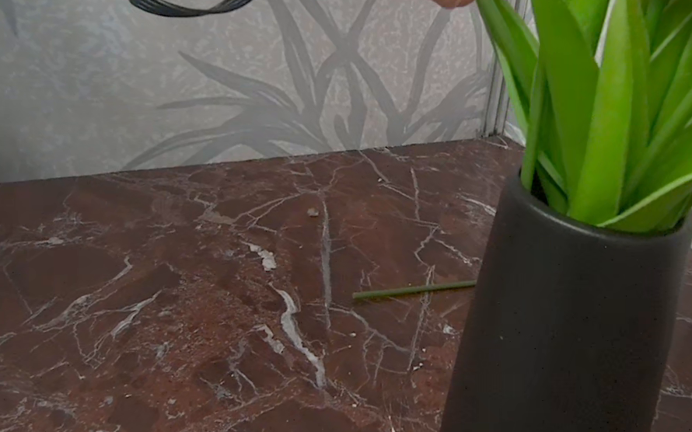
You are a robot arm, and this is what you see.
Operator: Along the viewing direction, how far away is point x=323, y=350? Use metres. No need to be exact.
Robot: Approx. 0.43 m
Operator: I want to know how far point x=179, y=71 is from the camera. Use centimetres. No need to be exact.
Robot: Approx. 73 cm
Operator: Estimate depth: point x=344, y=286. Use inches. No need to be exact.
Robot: Approx. 19 in
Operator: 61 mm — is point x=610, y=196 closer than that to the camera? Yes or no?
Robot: No
